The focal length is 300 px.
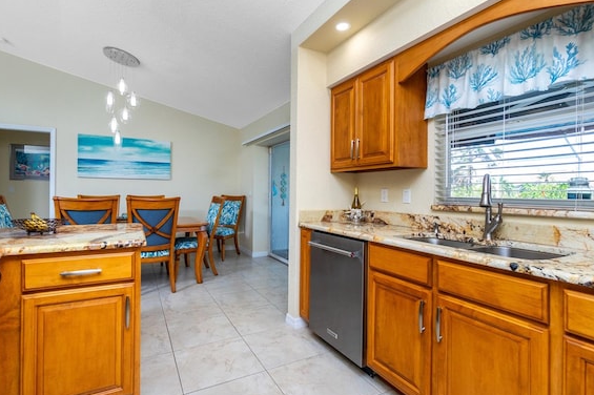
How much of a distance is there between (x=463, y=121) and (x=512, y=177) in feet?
1.59

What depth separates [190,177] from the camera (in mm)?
5295

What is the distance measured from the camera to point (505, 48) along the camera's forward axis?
5.60ft

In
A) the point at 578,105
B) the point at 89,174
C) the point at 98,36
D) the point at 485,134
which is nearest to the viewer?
the point at 578,105

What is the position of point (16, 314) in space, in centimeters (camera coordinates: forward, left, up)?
(125, 121, -50)

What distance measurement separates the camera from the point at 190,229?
11.9 feet

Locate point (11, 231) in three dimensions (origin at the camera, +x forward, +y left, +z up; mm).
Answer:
(1697, 1668, -198)

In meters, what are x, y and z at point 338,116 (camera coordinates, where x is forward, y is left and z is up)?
(2.56, -0.35, 0.70)

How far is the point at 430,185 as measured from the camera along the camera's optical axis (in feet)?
7.08

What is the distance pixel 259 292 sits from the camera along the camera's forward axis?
338 centimetres

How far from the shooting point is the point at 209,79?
388 cm

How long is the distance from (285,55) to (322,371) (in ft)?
9.33

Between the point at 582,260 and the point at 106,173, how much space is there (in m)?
5.45

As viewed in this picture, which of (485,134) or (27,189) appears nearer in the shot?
(485,134)

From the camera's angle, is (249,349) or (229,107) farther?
(229,107)

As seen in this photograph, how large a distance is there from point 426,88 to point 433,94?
0.33ft

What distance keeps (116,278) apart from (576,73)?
241 centimetres

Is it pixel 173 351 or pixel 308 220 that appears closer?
pixel 173 351

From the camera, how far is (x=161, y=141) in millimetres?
5028

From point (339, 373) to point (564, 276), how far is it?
1.40 meters

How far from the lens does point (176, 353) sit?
209cm

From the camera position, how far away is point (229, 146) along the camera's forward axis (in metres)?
5.65

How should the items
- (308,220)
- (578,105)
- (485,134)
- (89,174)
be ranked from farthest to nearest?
(89,174) → (308,220) → (485,134) → (578,105)
